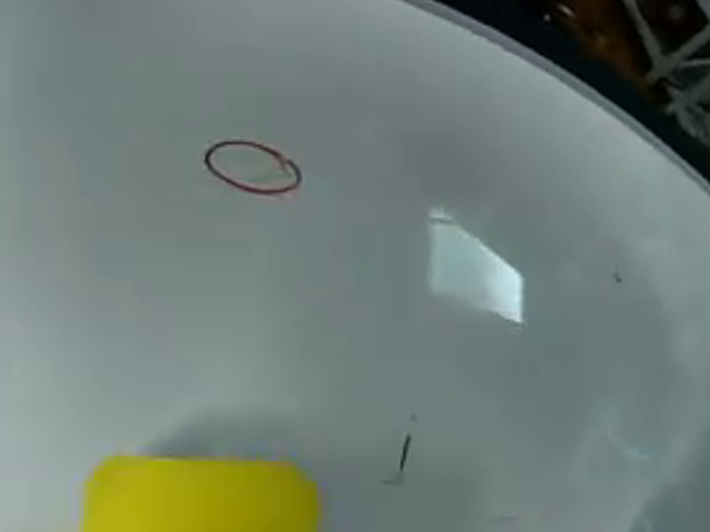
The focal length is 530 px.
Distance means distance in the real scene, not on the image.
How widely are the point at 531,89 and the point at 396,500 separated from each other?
231 mm

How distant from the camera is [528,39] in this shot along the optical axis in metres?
0.309

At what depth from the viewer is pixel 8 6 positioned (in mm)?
182

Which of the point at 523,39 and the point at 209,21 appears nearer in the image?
the point at 209,21

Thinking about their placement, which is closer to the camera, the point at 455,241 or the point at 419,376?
the point at 419,376

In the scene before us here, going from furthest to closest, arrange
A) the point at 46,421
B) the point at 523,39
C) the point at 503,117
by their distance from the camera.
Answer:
1. the point at 523,39
2. the point at 503,117
3. the point at 46,421

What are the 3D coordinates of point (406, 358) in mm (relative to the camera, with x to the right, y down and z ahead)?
(18, 31, 185)

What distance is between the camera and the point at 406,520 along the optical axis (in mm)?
164

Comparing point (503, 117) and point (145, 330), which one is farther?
point (503, 117)

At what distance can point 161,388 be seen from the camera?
0.482 ft

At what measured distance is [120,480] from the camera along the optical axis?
86 mm

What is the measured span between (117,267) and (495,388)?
0.142 m

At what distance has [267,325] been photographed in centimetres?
16.8

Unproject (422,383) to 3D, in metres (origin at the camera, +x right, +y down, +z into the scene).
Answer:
(0.024, 0.040, 0.184)

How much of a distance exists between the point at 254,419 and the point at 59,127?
12.3cm

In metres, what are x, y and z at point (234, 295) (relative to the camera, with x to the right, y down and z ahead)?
(-0.038, 0.009, 0.168)

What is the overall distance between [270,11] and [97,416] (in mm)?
192

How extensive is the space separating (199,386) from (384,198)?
0.101 meters

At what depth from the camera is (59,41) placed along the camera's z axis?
182mm

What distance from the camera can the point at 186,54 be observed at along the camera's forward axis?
0.200 m

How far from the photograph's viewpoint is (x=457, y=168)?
0.231 meters

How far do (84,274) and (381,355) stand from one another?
0.331ft

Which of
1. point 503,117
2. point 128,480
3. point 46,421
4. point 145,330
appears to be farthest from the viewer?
point 503,117
